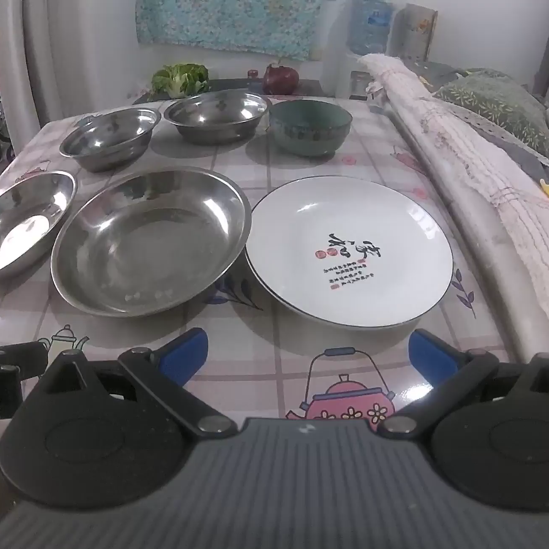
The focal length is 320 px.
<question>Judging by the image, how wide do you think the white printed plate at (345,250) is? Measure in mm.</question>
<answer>175 millimeters</answer>
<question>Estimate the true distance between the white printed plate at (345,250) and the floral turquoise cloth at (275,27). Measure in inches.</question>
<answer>81.5 inches</answer>
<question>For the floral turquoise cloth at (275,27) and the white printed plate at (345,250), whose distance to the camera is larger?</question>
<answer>the floral turquoise cloth</answer>
